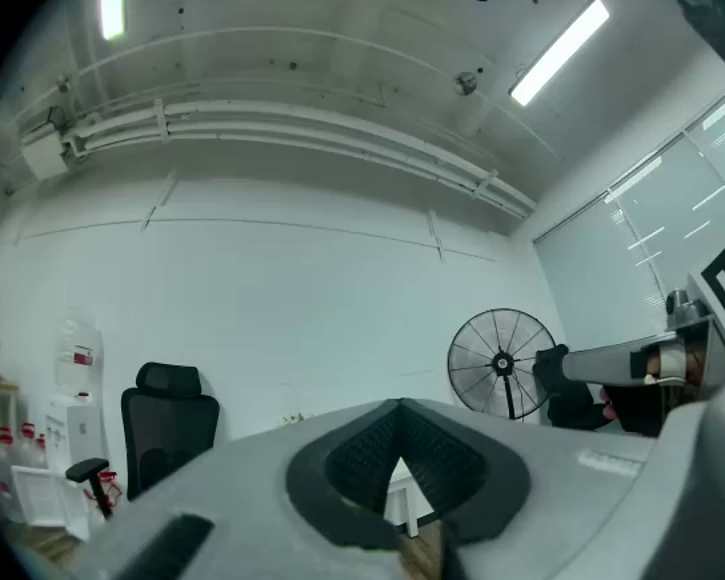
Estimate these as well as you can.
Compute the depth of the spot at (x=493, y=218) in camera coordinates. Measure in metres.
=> 2.389
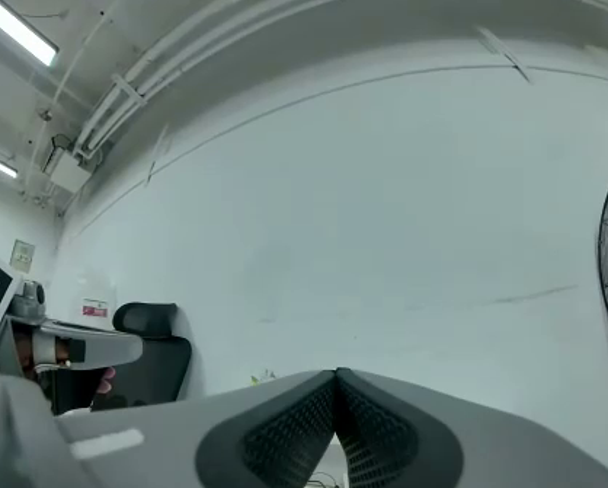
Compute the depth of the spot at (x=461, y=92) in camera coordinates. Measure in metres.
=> 0.703
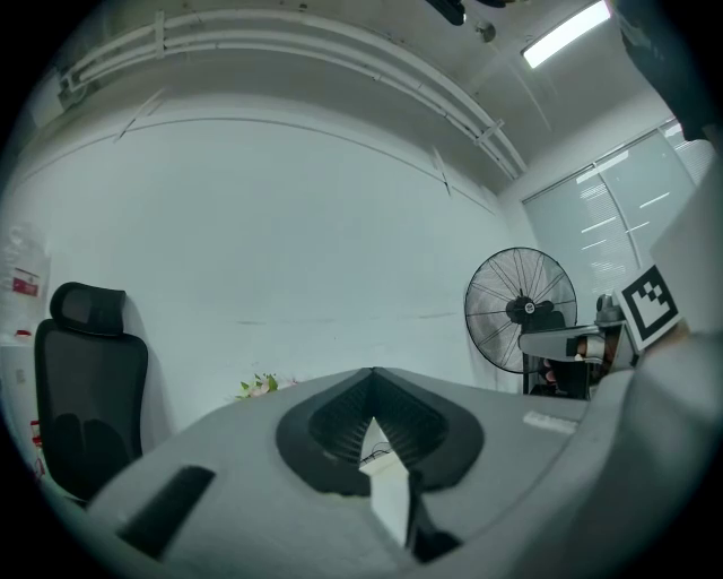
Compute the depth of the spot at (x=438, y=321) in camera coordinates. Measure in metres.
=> 0.815
